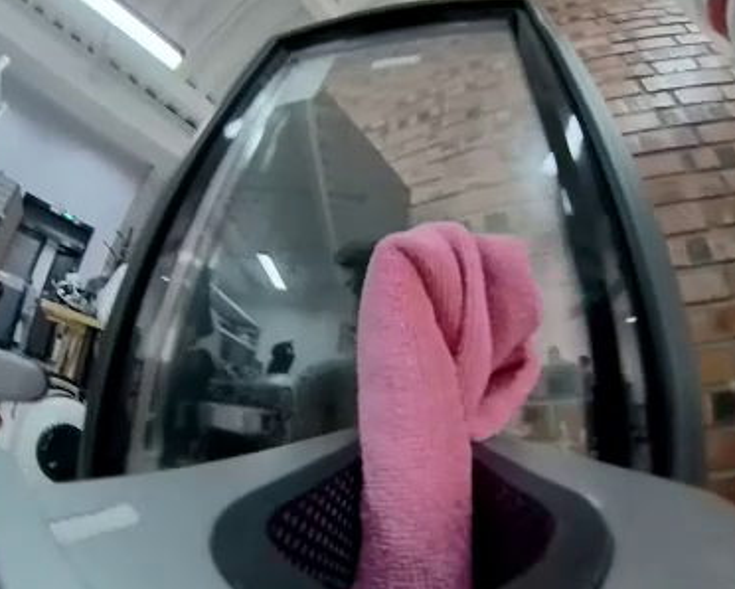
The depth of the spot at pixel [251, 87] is twelve inches.
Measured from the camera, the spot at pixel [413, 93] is ten inches away.
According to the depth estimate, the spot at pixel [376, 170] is nine inches from the camera.
